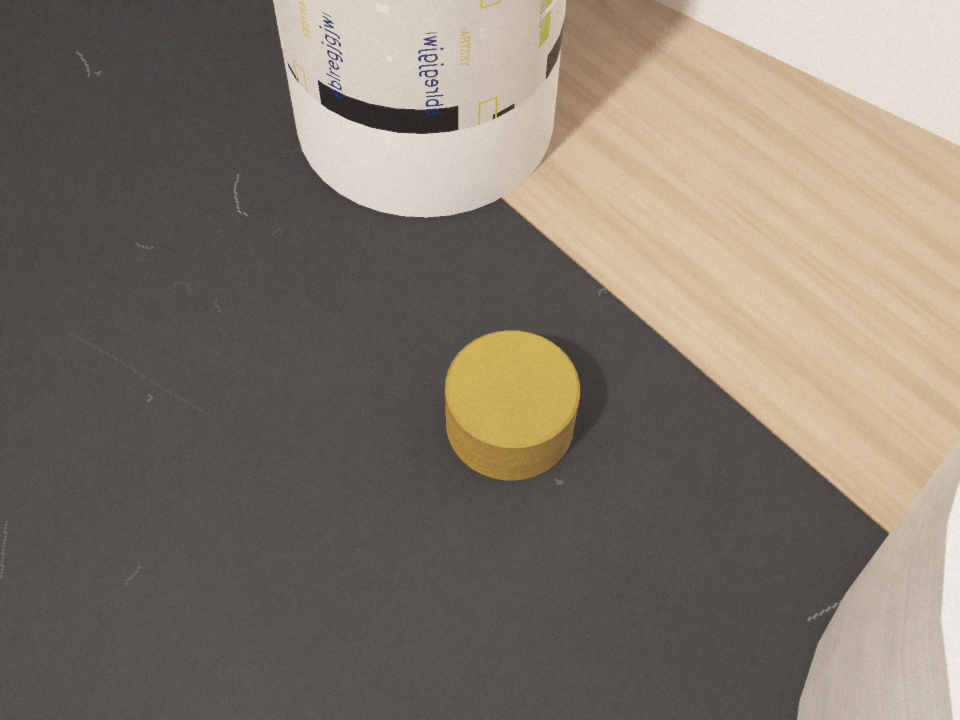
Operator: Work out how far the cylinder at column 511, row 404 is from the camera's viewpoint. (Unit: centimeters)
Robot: 31.9 cm
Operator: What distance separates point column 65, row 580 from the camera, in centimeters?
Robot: 31.5 cm
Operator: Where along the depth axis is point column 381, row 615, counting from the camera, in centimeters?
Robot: 31.2 cm
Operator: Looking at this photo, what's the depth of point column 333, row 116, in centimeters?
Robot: 35.0 cm
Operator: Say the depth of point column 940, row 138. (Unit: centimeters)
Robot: 39.9 cm
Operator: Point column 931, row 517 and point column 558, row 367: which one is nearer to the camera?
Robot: point column 931, row 517
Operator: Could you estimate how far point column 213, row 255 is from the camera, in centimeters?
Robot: 37.1 cm
